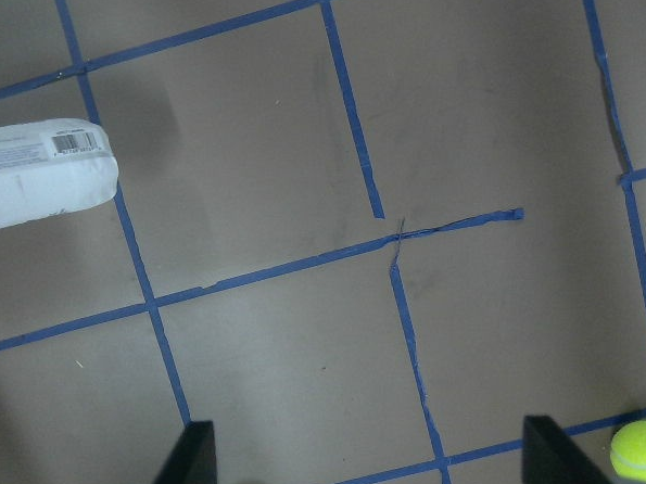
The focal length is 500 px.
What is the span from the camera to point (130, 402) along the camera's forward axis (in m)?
0.52

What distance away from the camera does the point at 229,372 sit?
0.52 meters

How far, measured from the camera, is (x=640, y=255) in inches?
19.27

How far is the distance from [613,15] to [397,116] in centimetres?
21.9

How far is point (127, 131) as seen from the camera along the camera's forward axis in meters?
0.49

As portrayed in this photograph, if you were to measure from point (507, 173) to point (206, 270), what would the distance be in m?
0.31

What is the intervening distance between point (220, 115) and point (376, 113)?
14.9 cm

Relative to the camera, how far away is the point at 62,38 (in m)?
0.48

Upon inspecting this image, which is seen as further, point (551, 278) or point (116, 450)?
point (116, 450)

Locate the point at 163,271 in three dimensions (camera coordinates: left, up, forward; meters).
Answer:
(0.159, -0.030, 0.505)

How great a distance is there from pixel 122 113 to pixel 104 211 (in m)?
0.10

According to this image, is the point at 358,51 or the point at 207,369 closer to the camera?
the point at 358,51

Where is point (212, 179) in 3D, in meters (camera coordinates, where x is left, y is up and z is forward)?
(0.108, 0.061, 0.494)

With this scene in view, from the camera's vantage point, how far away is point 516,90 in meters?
0.48

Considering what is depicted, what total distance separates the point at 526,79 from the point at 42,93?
18.19 inches

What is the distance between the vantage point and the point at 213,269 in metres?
0.50

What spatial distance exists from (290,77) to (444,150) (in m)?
0.16

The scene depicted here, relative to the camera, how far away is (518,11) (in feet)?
1.54

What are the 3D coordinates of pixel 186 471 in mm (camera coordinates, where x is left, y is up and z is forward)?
(32, -54, 118)

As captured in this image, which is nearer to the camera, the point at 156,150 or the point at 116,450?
the point at 156,150

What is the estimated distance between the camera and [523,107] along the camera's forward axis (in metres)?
0.48
